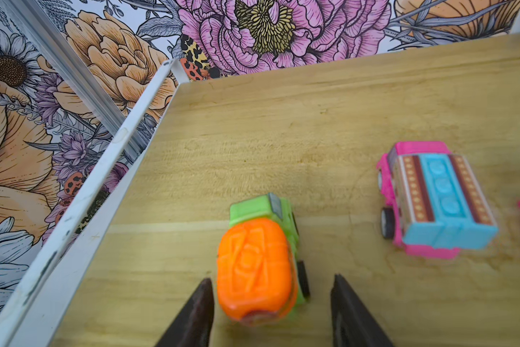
(1) Before grasping the orange-and-green plastic toy car, what lateral and vertical alignment move is needed?
Solution: That's 3 millimeters to the left and 22 millimeters up.
